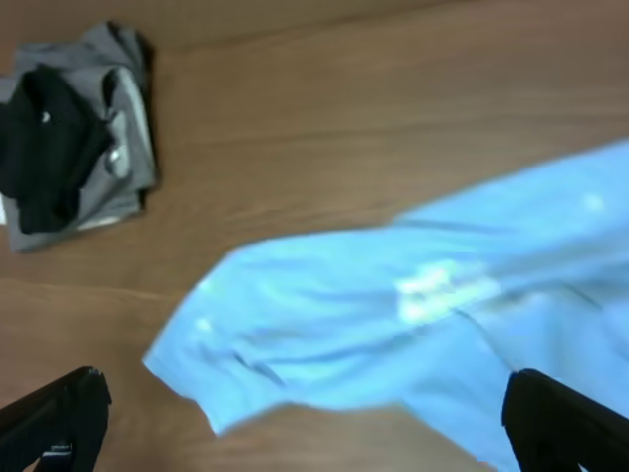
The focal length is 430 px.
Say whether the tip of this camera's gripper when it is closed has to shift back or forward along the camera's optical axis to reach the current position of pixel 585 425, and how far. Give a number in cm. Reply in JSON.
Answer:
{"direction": "back", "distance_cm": 2.5}

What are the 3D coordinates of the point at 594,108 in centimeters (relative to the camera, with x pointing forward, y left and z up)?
(44.8, -29.3, 13.4)

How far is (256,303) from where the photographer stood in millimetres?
516

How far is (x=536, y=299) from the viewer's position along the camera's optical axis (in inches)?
16.78

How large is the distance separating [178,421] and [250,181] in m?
0.314

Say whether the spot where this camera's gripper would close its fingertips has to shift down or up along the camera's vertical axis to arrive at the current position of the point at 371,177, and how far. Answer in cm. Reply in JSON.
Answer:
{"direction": "up", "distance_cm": 10.4}

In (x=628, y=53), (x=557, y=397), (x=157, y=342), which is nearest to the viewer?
(x=557, y=397)

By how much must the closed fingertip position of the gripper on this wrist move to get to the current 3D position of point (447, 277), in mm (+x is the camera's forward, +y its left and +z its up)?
(361, -144, -9)

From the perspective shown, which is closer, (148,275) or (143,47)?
(148,275)

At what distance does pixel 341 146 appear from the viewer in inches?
20.82

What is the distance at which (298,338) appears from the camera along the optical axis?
0.489 metres

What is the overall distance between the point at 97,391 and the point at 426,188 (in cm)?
43.9

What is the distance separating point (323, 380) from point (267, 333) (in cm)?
8.6

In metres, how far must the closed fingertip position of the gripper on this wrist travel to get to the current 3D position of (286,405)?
0.419

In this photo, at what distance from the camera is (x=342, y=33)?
56.5 cm

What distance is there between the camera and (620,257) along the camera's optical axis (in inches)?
16.17

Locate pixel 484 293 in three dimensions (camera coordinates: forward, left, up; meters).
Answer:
(0.442, -0.175, -0.059)

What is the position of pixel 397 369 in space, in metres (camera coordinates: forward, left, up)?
(0.451, -0.088, -0.140)

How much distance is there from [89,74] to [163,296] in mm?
330

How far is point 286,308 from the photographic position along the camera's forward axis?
0.502 metres

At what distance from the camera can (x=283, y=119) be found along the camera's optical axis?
0.564 metres

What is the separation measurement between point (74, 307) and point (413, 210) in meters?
0.496

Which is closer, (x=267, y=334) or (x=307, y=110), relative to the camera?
(x=267, y=334)

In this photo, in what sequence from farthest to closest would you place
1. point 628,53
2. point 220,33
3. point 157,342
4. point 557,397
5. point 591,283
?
point 220,33 > point 157,342 > point 628,53 > point 591,283 > point 557,397

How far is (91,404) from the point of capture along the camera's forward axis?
0.286 feet

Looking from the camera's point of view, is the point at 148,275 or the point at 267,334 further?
the point at 148,275

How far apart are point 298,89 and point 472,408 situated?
1.416 ft
